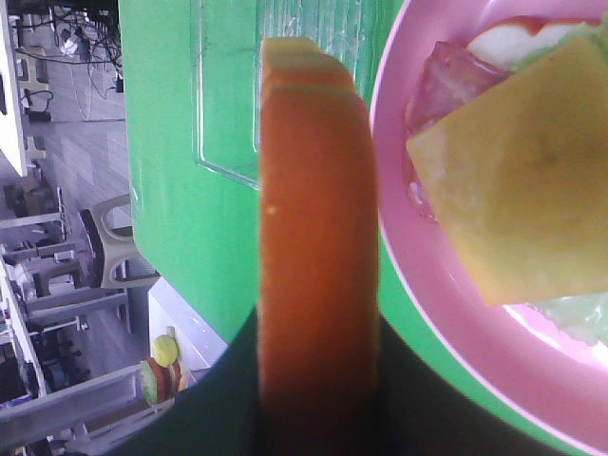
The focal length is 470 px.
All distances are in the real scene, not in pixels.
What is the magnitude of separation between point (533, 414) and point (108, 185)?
2994mm

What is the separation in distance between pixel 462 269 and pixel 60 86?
144.59 inches

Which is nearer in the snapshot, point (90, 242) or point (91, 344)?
point (90, 242)

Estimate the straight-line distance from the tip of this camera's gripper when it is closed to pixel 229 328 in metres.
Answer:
0.36

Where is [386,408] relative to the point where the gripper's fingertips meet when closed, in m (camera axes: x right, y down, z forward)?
(0.012, -0.001, -0.047)

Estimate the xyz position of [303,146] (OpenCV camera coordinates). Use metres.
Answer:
(0.000, -0.009, 0.068)

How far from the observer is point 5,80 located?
147.7cm

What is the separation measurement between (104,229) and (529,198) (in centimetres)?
187.8

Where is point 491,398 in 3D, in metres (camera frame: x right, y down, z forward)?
(0.093, 0.093, 0.238)

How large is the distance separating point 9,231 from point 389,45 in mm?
3845

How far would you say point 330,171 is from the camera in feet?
0.22

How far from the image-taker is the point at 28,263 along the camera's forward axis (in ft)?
9.83

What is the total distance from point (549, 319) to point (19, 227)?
390.5 cm

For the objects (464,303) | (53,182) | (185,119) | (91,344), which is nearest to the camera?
(464,303)

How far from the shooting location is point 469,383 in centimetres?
24.7

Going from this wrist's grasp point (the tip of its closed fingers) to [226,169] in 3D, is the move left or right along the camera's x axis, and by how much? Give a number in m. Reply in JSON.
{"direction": "left", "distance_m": 0.052}

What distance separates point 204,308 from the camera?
19.82 inches

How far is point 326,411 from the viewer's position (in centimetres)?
7.1

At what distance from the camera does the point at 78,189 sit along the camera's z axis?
344.8cm

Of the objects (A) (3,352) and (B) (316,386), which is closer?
(B) (316,386)

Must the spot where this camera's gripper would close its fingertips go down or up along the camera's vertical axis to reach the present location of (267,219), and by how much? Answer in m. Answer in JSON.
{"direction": "up", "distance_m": 0.030}

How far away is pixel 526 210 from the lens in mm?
173

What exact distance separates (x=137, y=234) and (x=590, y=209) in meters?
0.58

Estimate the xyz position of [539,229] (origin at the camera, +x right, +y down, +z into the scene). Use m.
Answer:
(0.084, 0.007, 0.171)

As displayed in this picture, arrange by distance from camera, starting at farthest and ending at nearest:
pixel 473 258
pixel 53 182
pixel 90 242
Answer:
pixel 53 182, pixel 90 242, pixel 473 258

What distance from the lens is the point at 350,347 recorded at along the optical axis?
0.07m

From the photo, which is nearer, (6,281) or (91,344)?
(6,281)
